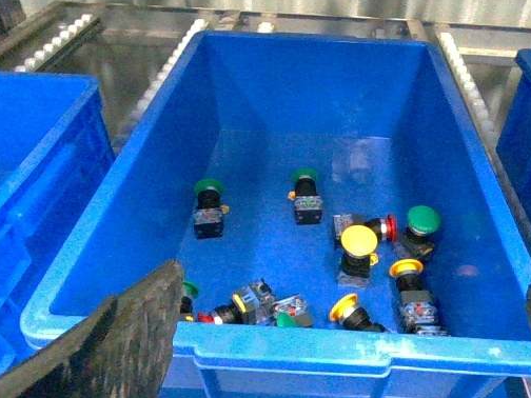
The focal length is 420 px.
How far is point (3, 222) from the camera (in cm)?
34.6
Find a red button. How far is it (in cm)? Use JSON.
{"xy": [388, 229], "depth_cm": 55.1}
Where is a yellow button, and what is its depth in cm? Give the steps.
Pixel: (358, 241)
Edge pixels: (340, 241), (377, 241)
Apparent span = 377 − 340 = 37 px
Physical span ≈ 4.1 cm
Distance = focal length × physical span ÷ apparent span = 420 × 4.1 ÷ 37 = 46.5 cm
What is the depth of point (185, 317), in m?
0.44
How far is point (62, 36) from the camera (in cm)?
92.8
